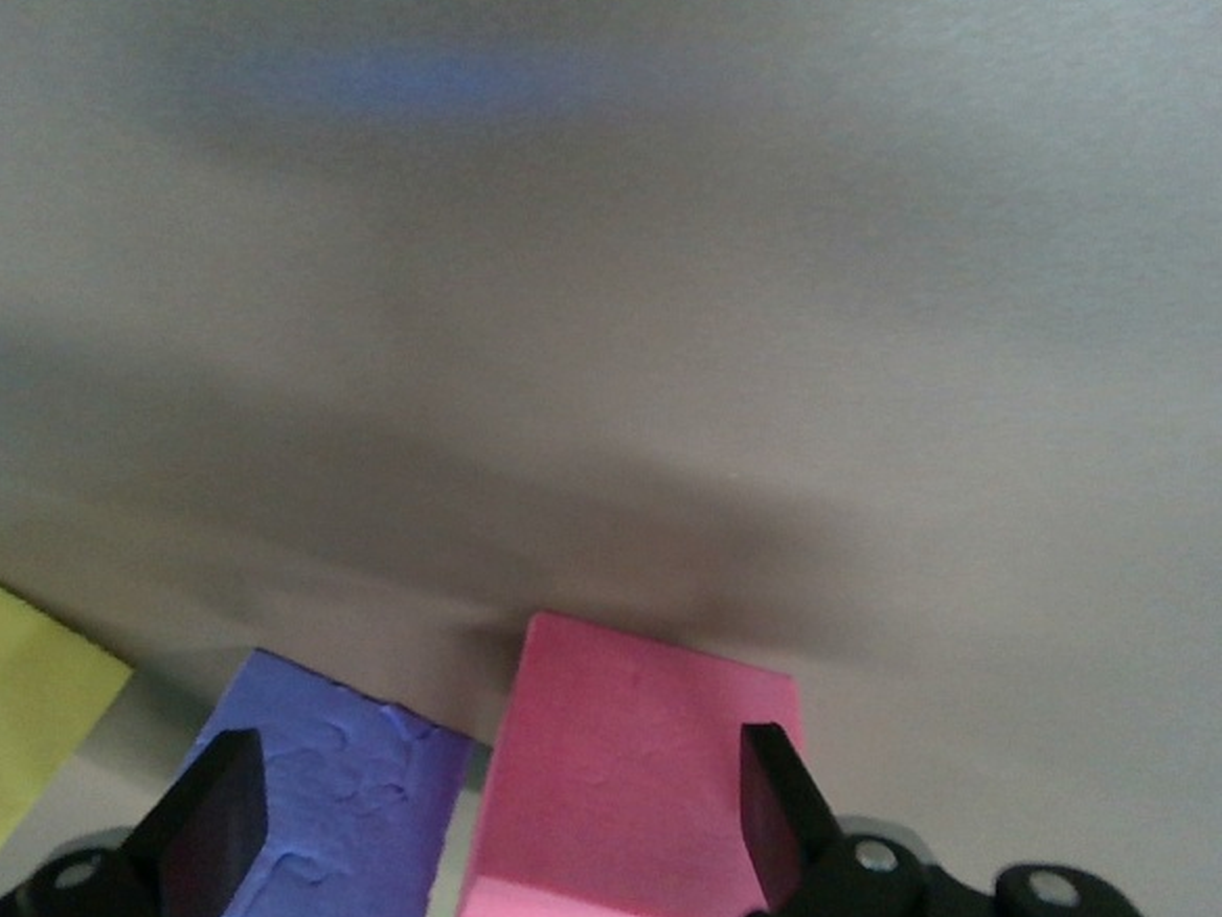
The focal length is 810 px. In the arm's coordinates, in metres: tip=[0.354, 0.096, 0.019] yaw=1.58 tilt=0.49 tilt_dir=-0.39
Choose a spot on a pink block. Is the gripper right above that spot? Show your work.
Pink block: pixel (609, 836)
Spot straight below the gripper: (503, 735)
Error right in the image ≈ 0.024 m
Error up in the image ≈ 0.009 m (as if seen from straight overhead; perspective puts the point's pixel below the landing spot)
Image right, in the arm's axes = (cos(yaw), sin(yaw)) = (cos(1.58), sin(1.58)) = (-0.009, 1.000)
Image up, in the arm's axes = (-sin(yaw), cos(yaw)) = (-1.000, -0.009)
Move = error right × image right + error up × image up = 0.024 × (-0.009, 1.000) + 0.009 × (-1.000, -0.009) = (-0.009, 0.024) m
Target = tip + move = (0.354, 0.096) + (-0.009, 0.024) = (0.345, 0.120) m
Distance to move = √((-0.009)² + 0.024²) = 0.026 m
Lined up (within 0.02 m)? 0.026 ≥ 0.02, so no
